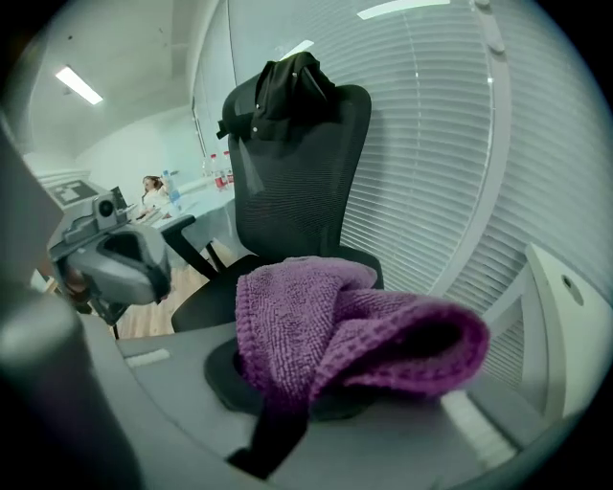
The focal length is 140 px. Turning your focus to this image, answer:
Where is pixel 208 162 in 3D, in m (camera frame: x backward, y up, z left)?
(-0.720, 0.469, 0.569)

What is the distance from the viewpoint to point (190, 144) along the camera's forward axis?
8.294 ft

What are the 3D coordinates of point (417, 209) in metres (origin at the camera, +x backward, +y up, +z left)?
(-0.310, 0.079, -0.293)

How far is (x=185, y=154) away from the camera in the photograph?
255.9cm

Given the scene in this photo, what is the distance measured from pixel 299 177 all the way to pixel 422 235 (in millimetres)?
374

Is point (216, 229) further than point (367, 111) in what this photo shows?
Yes

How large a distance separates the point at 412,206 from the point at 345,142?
234 mm

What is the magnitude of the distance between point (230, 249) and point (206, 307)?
0.330m

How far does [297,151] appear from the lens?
364 mm

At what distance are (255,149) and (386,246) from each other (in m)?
0.548

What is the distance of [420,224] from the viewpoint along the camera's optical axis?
0.316 metres

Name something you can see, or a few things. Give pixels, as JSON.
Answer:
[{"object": "dark garment", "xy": [283, 85]}, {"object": "cloth", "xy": [335, 335]}]

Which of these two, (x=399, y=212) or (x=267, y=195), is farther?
(x=267, y=195)

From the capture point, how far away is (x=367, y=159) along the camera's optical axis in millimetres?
356

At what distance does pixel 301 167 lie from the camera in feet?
1.223

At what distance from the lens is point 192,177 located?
2894 millimetres

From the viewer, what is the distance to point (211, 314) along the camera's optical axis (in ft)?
1.388

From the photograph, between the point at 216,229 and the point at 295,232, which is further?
the point at 216,229
